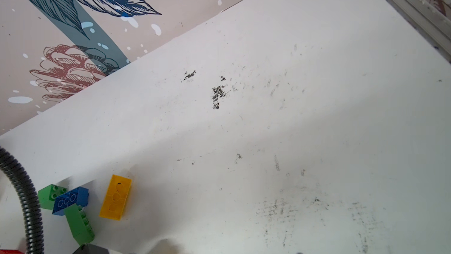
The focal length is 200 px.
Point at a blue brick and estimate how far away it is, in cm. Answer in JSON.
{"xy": [77, 195], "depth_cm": 37.0}
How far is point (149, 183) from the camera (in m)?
0.340
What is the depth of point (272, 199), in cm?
25.4
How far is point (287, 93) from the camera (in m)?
0.306
